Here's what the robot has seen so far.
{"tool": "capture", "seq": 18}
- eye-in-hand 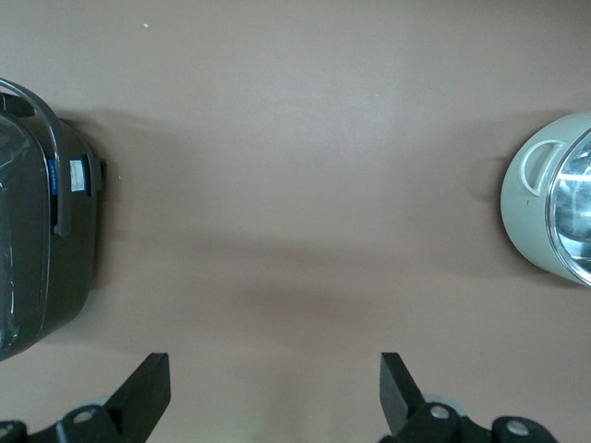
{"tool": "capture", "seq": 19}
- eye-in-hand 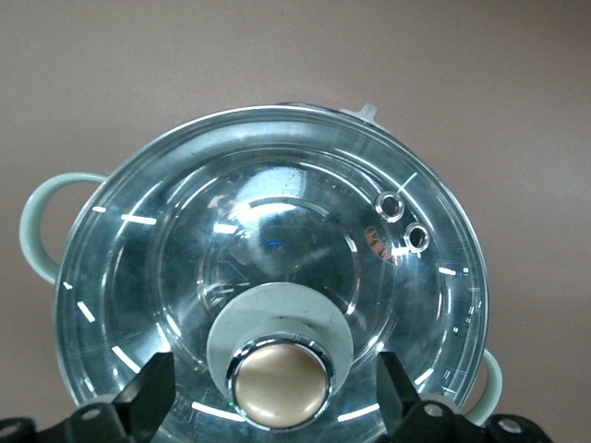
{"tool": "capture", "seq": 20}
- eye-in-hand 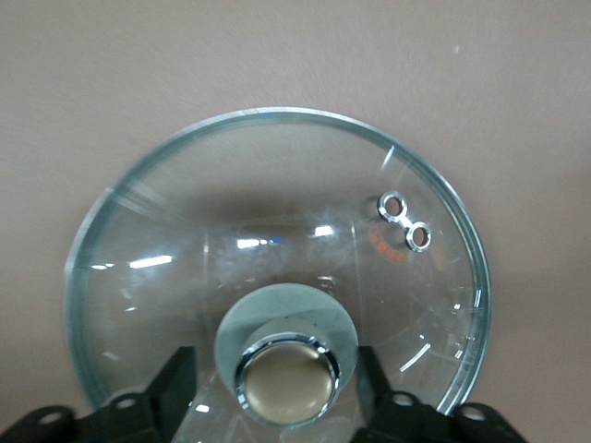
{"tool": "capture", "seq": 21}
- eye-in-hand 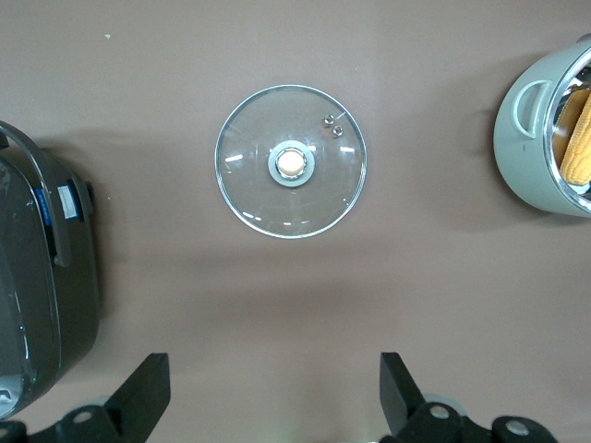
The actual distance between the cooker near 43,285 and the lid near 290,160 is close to 36 cm.
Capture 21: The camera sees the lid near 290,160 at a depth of 53 cm.
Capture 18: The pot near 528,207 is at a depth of 47 cm.
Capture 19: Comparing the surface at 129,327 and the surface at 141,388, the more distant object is the surface at 129,327.
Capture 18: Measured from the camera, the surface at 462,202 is 57 cm away.
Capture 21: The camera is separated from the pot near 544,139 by 45 cm.
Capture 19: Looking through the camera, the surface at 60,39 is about 30 cm away.
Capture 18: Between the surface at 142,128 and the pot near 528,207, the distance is 59 cm.
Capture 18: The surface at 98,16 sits 56 cm from the camera.
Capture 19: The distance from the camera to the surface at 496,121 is 33 cm.
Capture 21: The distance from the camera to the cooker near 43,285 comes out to 43 cm.
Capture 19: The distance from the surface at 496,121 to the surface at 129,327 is 35 cm.
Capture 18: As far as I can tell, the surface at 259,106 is 56 cm from the camera.
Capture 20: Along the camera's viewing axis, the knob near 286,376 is 15 cm out.
